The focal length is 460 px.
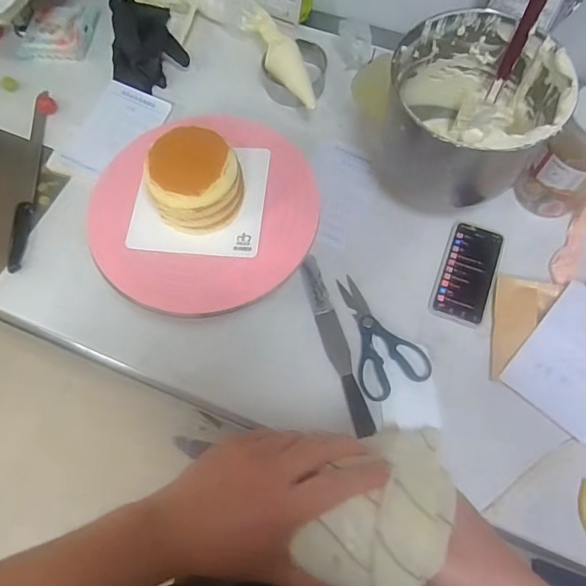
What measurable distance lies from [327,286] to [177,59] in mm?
505

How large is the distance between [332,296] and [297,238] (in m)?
0.15

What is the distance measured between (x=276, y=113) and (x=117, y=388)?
3.534 feet

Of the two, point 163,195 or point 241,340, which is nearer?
point 163,195

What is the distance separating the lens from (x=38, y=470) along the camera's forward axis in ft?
4.81

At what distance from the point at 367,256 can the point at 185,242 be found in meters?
0.28

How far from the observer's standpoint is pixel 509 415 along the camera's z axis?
1.998 ft

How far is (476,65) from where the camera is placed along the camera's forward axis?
689 mm

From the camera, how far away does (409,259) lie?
703 mm

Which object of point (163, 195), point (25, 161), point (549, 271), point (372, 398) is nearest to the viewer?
point (163, 195)

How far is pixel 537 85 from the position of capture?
64.4 cm

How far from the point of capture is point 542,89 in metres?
0.64

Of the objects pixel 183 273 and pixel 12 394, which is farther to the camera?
pixel 12 394

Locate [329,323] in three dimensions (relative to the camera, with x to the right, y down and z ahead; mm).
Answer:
(52, 43, 668)

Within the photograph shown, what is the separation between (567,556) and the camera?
1.834 feet

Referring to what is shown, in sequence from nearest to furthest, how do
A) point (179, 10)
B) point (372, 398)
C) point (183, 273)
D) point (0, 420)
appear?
point (183, 273)
point (372, 398)
point (179, 10)
point (0, 420)

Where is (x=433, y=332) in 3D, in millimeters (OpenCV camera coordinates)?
(200, 56, 662)

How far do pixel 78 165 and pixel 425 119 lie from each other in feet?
1.92

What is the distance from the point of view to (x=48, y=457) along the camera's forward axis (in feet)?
4.85

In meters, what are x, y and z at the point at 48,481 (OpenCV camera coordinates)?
(-0.767, 0.589, 1.453)

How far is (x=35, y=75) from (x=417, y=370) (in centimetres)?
84.9

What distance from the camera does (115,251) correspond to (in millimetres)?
565
